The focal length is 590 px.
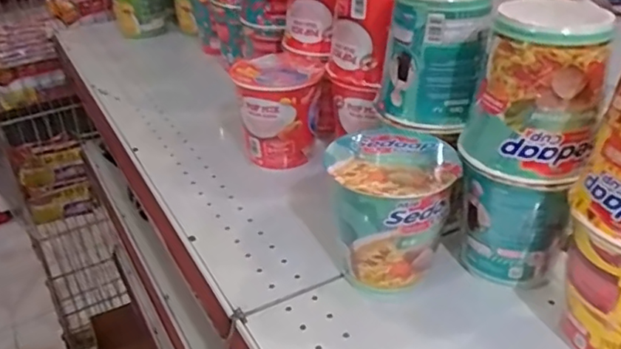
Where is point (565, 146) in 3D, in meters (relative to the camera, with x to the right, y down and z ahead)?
(0.182, -0.020, 0.419)

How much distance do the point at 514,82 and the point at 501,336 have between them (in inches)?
7.68

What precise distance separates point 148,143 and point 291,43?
0.225m

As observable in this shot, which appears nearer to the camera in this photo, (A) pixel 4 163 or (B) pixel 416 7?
(B) pixel 416 7

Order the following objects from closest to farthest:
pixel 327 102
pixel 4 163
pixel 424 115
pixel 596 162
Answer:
pixel 596 162, pixel 424 115, pixel 327 102, pixel 4 163

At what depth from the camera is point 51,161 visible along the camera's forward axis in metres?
1.258

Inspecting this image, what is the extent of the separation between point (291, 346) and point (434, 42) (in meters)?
0.269

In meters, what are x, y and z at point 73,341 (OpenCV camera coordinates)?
(-0.687, 0.484, 1.708)

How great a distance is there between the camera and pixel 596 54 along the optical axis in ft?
1.295

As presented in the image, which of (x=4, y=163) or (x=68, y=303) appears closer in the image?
(x=4, y=163)

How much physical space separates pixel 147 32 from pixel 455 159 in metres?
0.761

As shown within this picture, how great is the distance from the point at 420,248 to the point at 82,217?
1062 mm

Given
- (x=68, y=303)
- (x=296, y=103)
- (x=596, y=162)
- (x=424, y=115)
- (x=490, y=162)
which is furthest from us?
(x=68, y=303)

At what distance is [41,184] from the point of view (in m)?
1.274

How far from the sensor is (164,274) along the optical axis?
3.305 ft

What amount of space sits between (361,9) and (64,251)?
195.8cm

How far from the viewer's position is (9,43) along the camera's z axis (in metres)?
1.191

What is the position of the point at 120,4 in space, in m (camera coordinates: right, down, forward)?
(-0.314, -0.282, 0.976)

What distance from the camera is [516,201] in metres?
0.448

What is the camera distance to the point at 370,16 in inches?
22.53

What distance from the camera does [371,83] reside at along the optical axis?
60.3 centimetres

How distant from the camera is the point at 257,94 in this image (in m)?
0.609

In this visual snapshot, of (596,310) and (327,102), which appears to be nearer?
(596,310)
